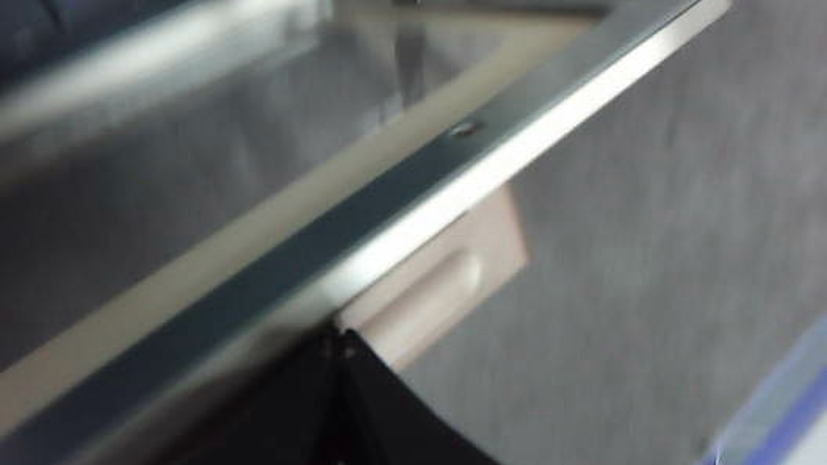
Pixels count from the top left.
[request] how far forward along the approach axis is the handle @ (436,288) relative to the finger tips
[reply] Along where the gripper points, the separation between its tips and the handle @ (436,288) is 32 mm.
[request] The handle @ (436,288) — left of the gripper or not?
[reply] No.
